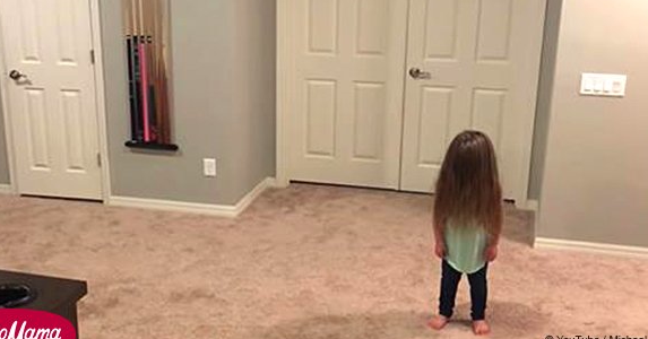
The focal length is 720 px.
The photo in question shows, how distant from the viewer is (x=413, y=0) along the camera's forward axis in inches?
185

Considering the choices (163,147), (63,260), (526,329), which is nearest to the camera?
(526,329)

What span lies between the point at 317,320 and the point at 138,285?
95 centimetres

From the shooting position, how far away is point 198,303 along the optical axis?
3317 millimetres

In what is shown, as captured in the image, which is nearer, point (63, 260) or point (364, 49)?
point (63, 260)

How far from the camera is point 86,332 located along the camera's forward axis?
3030 mm

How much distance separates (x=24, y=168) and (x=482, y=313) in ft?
10.8

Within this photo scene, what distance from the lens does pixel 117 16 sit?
4.35 m

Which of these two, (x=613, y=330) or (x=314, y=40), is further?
(x=314, y=40)

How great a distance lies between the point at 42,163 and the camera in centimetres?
480

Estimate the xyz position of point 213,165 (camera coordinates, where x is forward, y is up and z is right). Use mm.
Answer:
(4499, 25, -698)

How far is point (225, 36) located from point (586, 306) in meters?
2.48

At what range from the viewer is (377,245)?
4076mm

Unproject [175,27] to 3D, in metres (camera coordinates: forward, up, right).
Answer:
(4.29, 0.85, -0.89)

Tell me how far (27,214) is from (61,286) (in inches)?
132

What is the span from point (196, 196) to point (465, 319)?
6.74 ft

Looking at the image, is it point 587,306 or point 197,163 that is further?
point 197,163

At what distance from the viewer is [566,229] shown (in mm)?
4007

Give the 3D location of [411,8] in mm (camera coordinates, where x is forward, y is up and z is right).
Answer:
(4726, 1066, 576)

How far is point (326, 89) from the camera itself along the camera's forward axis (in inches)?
198

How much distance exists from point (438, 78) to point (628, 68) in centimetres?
138

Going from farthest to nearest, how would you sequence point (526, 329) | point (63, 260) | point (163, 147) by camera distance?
point (163, 147) → point (63, 260) → point (526, 329)

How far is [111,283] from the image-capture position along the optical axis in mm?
3536
